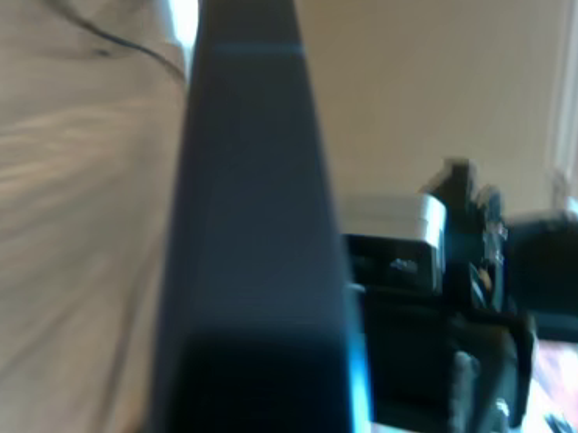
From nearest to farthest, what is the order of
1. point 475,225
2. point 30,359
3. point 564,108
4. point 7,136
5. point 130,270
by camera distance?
point 475,225 < point 7,136 < point 30,359 < point 130,270 < point 564,108

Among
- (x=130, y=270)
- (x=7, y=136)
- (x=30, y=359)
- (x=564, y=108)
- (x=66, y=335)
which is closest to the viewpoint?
(x=7, y=136)

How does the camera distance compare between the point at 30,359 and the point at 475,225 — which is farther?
the point at 30,359

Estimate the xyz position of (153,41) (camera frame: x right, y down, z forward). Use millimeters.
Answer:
(-148, -192, 537)

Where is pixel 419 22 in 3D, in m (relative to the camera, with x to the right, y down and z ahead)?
(0.215, -0.325, 0.885)

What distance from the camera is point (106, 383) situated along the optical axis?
50.4 centimetres

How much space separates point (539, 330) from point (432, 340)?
0.328ft

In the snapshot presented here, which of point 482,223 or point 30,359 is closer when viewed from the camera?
point 482,223

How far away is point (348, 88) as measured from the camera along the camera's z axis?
0.958m

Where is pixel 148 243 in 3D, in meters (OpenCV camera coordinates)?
(-0.158, 0.031, 0.555)

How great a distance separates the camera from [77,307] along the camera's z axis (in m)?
0.456

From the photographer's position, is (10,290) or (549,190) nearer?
(10,290)

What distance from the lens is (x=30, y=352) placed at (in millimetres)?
405

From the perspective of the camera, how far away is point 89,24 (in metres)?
0.444

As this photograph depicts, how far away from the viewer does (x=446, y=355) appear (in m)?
0.236

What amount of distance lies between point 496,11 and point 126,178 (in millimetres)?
659

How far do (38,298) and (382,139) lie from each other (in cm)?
71.4

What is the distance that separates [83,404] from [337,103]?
703mm

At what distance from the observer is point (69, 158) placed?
432 mm

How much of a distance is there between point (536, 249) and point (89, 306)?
37.7 cm

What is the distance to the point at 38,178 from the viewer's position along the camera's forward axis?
0.401 metres

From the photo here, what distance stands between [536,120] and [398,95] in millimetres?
222

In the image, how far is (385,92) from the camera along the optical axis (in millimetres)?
942
